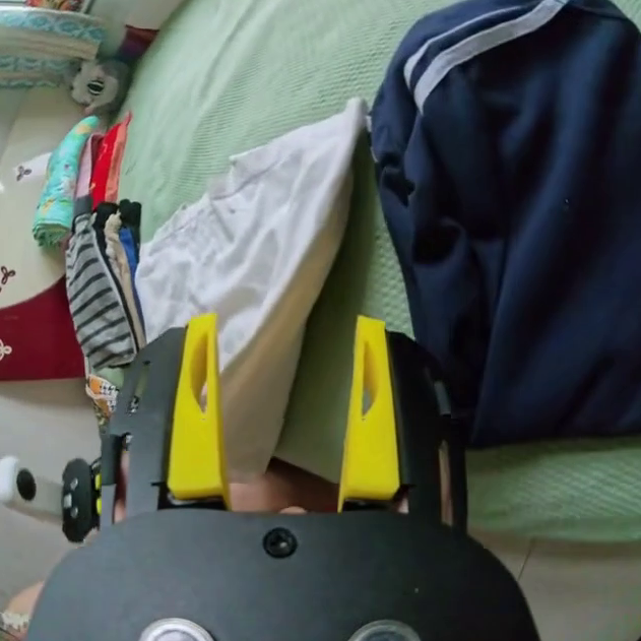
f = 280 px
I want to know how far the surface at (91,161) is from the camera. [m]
I'd estimate 0.788 m.
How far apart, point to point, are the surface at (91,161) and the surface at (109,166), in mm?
roughly 91 mm
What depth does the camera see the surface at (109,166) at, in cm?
Roughly 81.7 cm from the viewpoint.
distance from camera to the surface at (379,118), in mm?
Approximately 168 mm.
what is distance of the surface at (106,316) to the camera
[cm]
The camera is 49.7 cm from the surface at (106,316).
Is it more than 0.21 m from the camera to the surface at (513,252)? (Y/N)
N
